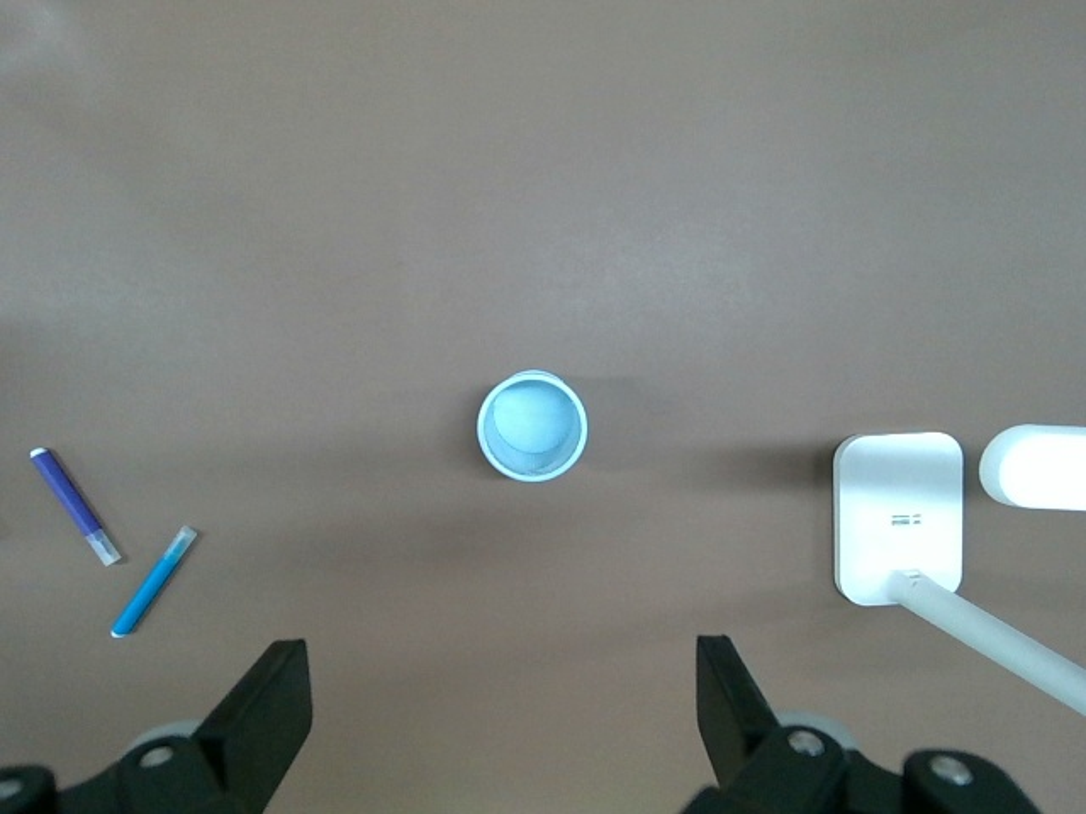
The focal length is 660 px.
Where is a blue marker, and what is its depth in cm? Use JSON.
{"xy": [160, 575], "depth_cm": 64.9}
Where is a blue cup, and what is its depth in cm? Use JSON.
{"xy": [533, 419], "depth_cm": 63.0}
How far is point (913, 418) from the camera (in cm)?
62.9
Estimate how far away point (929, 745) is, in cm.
66.7
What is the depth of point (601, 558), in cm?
65.1
